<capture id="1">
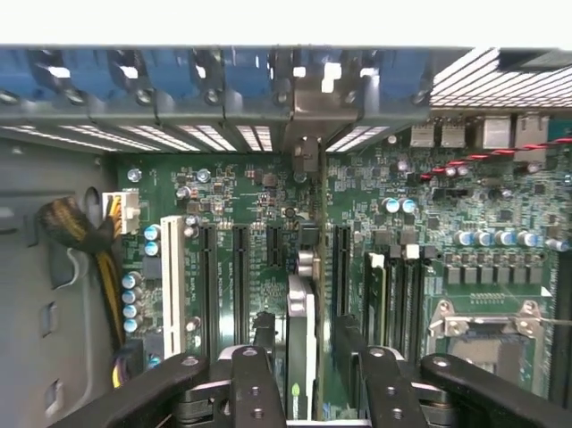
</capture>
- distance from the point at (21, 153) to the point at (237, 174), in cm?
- 10.6 cm
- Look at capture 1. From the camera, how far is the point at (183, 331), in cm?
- 21.4 cm
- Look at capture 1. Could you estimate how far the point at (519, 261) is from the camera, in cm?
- 22.1 cm
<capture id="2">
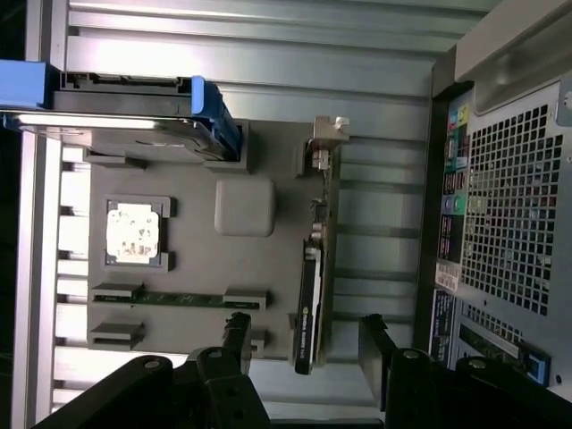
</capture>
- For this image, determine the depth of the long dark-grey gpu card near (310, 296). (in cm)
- 23.8 cm
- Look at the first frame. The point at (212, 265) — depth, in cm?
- 21.7 cm
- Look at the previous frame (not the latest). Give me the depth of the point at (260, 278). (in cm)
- 21.9 cm
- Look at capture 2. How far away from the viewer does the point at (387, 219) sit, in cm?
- 31.6 cm
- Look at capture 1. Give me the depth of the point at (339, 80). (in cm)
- 10.6 cm
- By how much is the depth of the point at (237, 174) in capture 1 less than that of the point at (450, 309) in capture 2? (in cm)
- 8.9 cm
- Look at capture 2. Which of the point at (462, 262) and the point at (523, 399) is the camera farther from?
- the point at (462, 262)
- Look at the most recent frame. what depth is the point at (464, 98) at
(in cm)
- 27.2 cm
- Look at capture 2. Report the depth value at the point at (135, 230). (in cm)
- 29.4 cm
